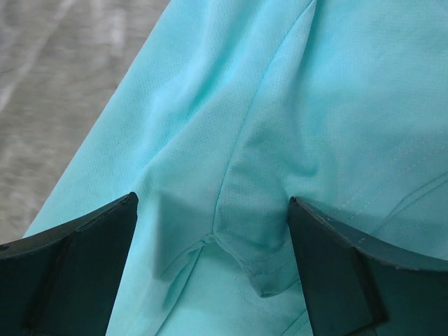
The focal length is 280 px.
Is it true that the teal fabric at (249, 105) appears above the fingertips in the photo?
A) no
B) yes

B

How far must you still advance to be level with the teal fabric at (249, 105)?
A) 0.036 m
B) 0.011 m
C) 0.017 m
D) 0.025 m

A

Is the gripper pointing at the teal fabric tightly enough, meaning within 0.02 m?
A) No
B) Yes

A

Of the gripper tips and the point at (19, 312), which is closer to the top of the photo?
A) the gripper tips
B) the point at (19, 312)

A

